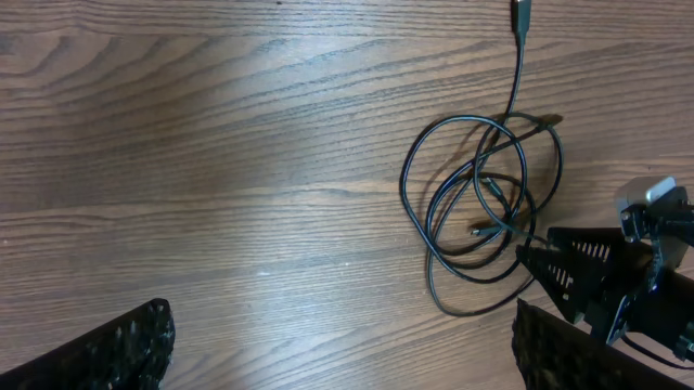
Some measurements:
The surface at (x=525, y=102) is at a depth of 33.9 cm.
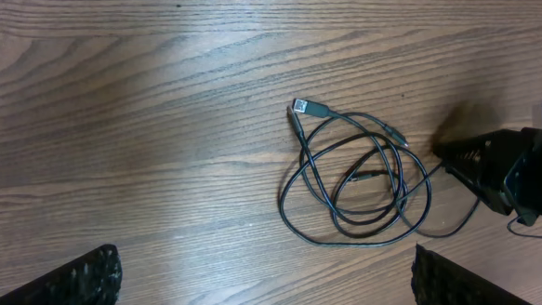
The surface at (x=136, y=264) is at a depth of 31.8 cm.
